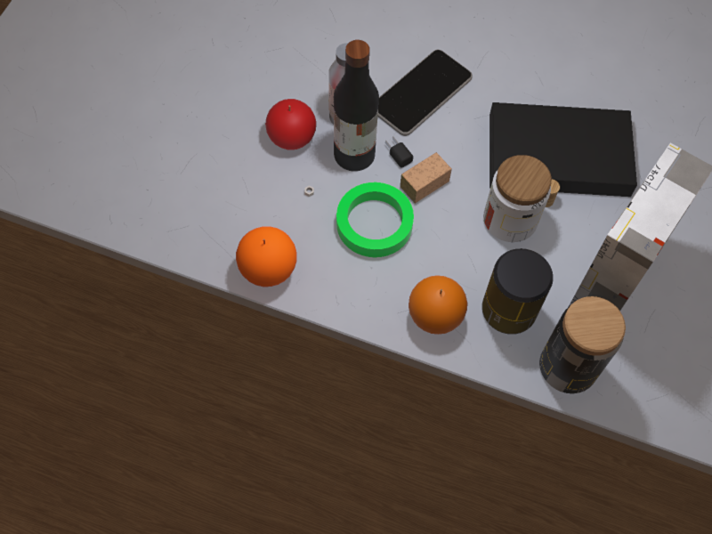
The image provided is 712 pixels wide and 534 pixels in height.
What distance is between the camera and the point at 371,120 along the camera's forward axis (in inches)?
48.60

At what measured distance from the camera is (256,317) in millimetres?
2062

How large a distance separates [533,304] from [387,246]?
0.725 feet

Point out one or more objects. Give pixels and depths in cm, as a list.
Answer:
- can (516, 290): 112.9 cm

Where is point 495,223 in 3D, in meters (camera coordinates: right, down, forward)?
(0.189, -0.059, 1.255)

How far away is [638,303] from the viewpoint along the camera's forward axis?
1246 millimetres

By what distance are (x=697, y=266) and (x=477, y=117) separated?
378 mm

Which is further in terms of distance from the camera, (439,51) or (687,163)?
(439,51)

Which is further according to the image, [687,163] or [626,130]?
[626,130]

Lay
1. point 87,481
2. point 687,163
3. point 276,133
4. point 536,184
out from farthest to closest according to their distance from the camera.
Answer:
point 87,481 → point 276,133 → point 536,184 → point 687,163

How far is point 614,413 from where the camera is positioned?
1.176 meters

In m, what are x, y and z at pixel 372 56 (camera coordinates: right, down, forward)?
(0.025, -0.324, 1.425)

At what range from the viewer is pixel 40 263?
2.112m

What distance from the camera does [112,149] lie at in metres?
1.340

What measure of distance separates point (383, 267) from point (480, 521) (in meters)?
0.824

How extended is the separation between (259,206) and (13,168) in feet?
1.174

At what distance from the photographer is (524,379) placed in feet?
3.918

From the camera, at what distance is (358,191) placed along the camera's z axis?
128.8 cm
